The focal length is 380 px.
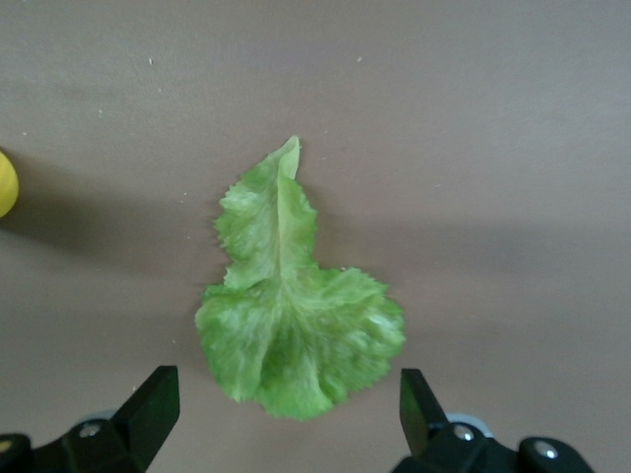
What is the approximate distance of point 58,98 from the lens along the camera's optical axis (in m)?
0.209

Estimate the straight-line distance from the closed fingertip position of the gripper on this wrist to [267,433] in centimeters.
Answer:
11.9

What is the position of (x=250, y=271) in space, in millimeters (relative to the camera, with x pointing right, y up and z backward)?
(-39, -19, -223)

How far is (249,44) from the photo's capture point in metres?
0.207

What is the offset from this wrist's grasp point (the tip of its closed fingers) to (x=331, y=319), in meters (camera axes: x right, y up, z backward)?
(0.019, 0.011, -0.065)

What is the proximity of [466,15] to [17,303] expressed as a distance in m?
0.313

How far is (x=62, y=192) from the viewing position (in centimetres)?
21.9

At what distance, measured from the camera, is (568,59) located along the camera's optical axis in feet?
0.701

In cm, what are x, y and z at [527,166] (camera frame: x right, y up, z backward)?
(12.5, 4.3, -22.5)

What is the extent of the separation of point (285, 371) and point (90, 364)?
0.126 meters

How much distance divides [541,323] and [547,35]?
17.3 cm

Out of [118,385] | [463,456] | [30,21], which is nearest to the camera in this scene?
[463,456]

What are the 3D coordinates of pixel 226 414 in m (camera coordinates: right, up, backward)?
(-0.061, -0.117, -0.252)

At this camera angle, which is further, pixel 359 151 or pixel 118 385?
pixel 118 385

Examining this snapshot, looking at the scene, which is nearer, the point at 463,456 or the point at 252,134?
the point at 463,456

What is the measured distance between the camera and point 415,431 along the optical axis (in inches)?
4.90

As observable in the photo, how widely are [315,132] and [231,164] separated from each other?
2.02 inches

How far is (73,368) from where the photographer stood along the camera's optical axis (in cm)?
24.1

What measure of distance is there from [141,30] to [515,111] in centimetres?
21.3

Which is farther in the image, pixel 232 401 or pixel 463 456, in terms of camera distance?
pixel 232 401

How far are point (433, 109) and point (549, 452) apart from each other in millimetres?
177

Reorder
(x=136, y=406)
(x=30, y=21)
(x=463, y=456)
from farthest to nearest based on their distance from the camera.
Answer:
(x=30, y=21), (x=136, y=406), (x=463, y=456)

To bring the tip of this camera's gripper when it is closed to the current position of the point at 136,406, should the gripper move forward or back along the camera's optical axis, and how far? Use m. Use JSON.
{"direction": "back", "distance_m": 0.045}

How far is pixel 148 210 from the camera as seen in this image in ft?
0.732

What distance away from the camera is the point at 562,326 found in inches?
9.72

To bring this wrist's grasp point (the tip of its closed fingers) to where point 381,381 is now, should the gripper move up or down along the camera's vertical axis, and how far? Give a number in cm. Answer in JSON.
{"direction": "down", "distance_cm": 3.5}

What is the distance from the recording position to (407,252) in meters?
0.233
